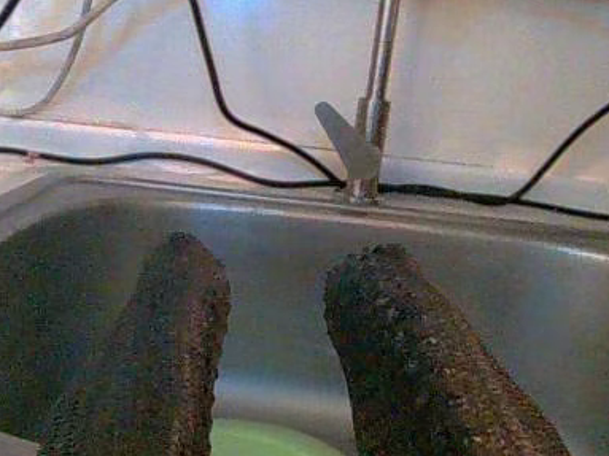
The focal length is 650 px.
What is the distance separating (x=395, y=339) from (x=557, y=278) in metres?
0.460

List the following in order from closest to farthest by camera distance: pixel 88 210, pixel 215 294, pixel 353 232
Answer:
1. pixel 215 294
2. pixel 88 210
3. pixel 353 232

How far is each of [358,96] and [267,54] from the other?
0.088 m

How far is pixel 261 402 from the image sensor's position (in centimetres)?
50.6

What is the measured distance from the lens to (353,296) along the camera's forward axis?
0.095 m

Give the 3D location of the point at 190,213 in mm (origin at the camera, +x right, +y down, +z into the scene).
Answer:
(-89, -11, 487)

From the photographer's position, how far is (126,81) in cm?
55.6

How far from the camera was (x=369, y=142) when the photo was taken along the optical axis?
0.510 m

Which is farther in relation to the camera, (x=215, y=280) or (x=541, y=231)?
(x=541, y=231)

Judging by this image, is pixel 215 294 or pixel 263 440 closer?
pixel 215 294

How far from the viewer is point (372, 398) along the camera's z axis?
0.277ft

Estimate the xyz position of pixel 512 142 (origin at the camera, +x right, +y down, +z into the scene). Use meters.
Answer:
(0.187, -0.078, 0.597)

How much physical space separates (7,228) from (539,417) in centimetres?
35.0

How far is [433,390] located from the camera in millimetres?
71

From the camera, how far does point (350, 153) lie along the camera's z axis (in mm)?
498

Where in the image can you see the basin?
[492,309]

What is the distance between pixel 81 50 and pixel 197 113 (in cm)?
11.6

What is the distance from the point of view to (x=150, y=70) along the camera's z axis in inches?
21.84
